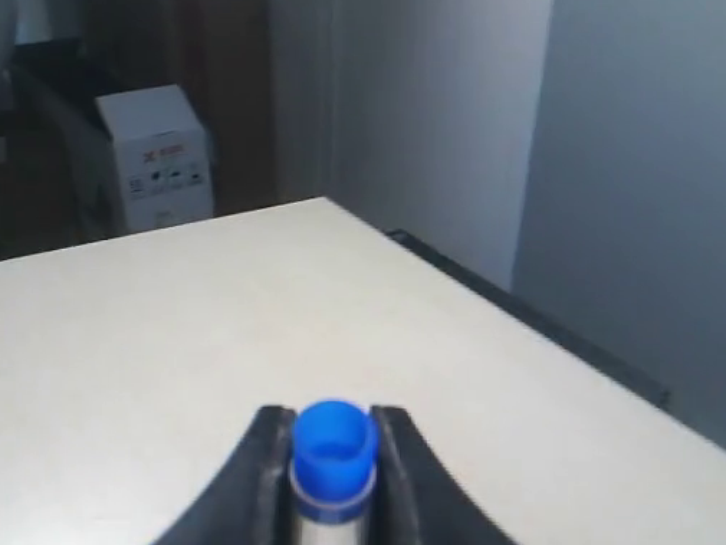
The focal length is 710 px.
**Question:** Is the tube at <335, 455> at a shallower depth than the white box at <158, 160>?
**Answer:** Yep.

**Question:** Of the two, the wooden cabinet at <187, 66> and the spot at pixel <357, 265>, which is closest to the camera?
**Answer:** The spot at pixel <357, 265>.

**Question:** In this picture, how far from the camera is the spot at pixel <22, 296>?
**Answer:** Roughly 669 mm.

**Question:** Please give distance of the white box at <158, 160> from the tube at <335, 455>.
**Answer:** Roughly 1576 mm.

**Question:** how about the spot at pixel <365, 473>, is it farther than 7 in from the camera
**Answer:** Nope.

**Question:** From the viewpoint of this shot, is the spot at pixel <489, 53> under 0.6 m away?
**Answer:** Nope.

